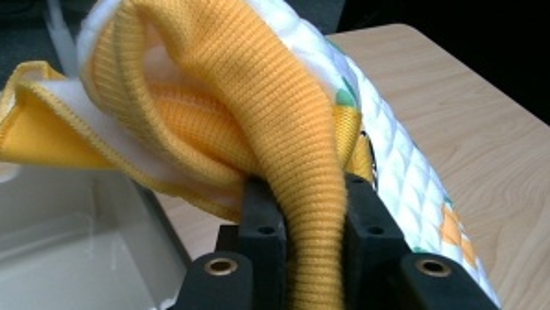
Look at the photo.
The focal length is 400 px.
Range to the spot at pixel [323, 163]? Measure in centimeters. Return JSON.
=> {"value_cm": 8.7}
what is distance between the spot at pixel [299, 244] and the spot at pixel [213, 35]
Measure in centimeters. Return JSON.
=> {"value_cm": 4.9}
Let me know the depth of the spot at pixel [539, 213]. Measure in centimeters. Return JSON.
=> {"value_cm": 40.3}
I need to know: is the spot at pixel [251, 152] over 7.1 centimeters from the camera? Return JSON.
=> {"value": true}
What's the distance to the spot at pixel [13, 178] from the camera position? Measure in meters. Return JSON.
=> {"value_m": 0.239}
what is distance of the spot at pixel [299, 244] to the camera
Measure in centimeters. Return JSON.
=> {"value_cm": 8.6}
